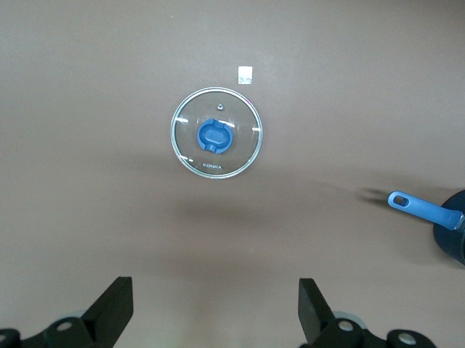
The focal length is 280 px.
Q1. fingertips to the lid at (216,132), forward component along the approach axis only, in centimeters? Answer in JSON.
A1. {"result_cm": 36.0}

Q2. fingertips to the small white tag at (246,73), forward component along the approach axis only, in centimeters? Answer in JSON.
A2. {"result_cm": 36.2}

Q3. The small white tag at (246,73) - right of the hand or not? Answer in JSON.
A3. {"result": true}

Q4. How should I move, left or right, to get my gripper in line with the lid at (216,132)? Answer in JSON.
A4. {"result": "left"}

